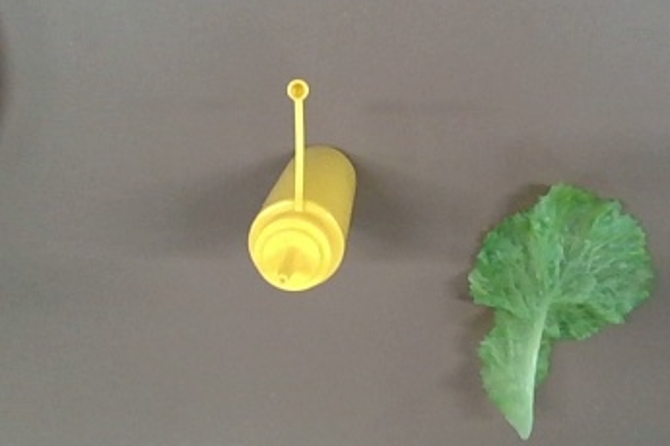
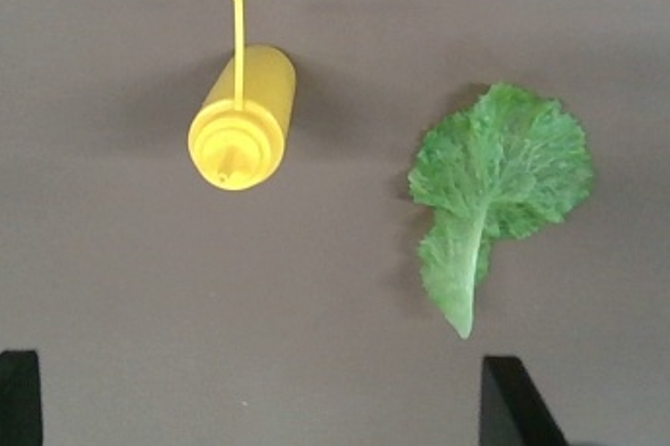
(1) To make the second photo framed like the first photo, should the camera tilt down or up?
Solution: up
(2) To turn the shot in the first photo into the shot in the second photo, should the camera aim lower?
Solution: yes
